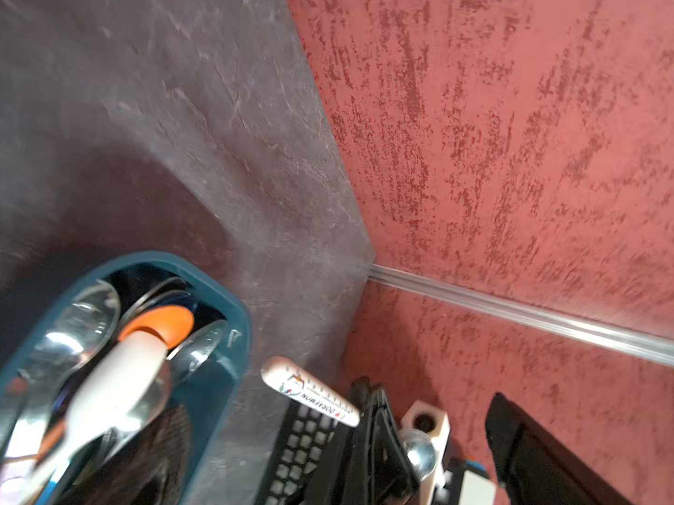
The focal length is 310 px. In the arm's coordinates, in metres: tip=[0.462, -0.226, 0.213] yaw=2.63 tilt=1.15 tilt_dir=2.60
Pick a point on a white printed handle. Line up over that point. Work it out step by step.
White printed handle: pixel (283, 374)
Spot straight below the gripper: (1, 270)
Error right in the picture ≈ 0.030 m
Error up in the picture ≈ -0.036 m
Picture right, in the arm's axes = (cos(yaw), sin(yaw)) = (cos(2.63), sin(2.63)) = (-0.872, 0.490)
Picture up, in the arm's axes = (-sin(yaw), cos(yaw)) = (-0.490, -0.872)
Move = error right × picture right + error up × picture up = 0.030 × (-0.872, 0.490) + (-0.036) × (-0.490, -0.872) = (-0.009, 0.046) m
New position = tip + move = (0.462, -0.226) + (-0.009, 0.046) = (0.453, -0.180) m
Length of the move = √((-0.009)² + 0.046²) = 0.047 m
Lined up already (within 0.02 m)? 0.047 ≥ 0.02, so no
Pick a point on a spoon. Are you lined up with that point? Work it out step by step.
Spoon: pixel (116, 384)
Spot straight below the gripper: (1, 270)
Error right in the picture ≈ 0.008 m
Error up in the picture ≈ -0.072 m
Picture right, in the arm's axes = (cos(yaw), sin(yaw)) = (cos(2.63), sin(2.63)) = (-0.872, 0.490)
Picture up, in the arm's axes = (-sin(yaw), cos(yaw)) = (-0.490, -0.872)
Move = error right × picture right + error up × picture up = 0.008 × (-0.872, 0.490) + (-0.072) × (-0.490, -0.872) = (0.028, 0.067) m
New position = tip + move = (0.462, -0.226) + (0.028, 0.067) = (0.490, -0.159) m
Length of the move = √(0.028² + 0.067²) = 0.073 m
Lined up (within 0.02 m)? 0.073 ≥ 0.02, so no
